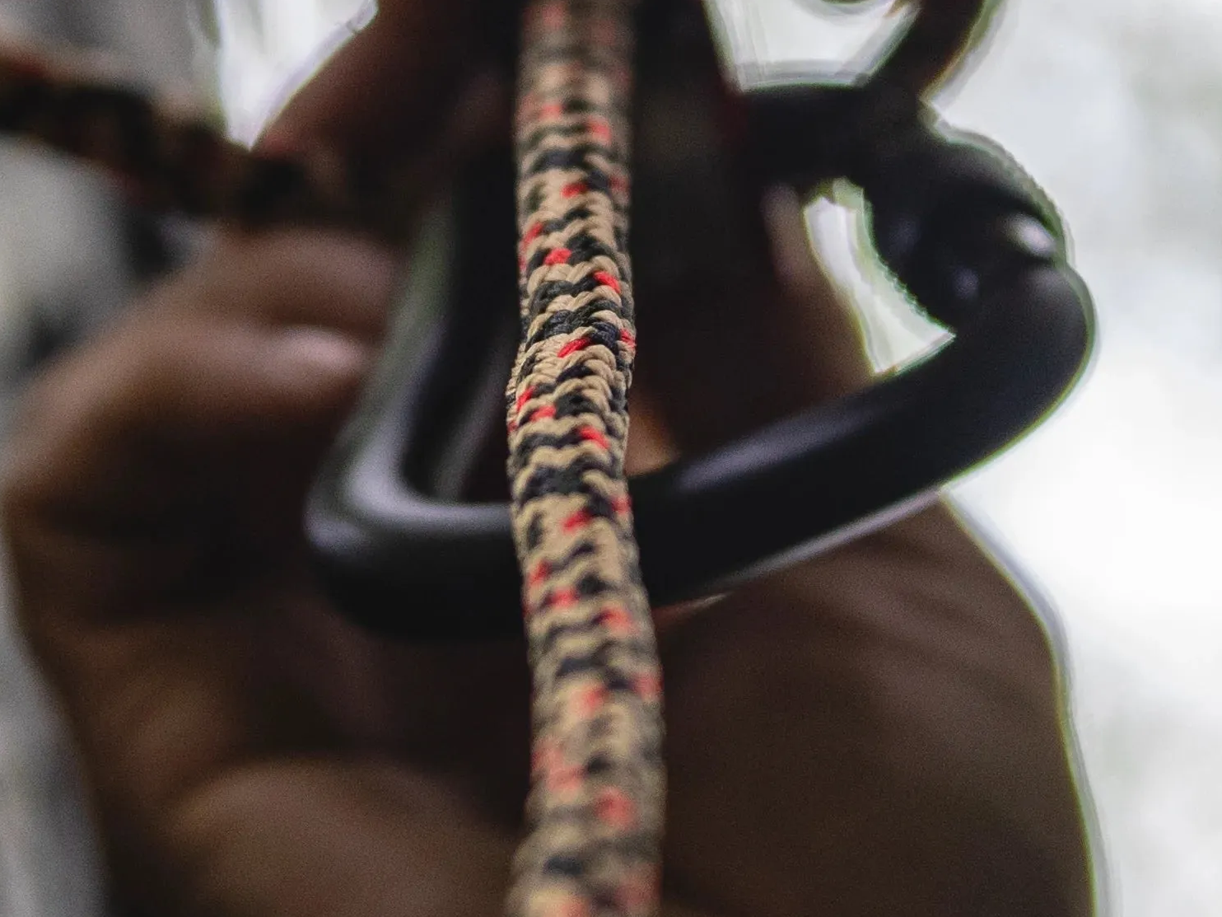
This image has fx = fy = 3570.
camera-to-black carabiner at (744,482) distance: 32.3cm
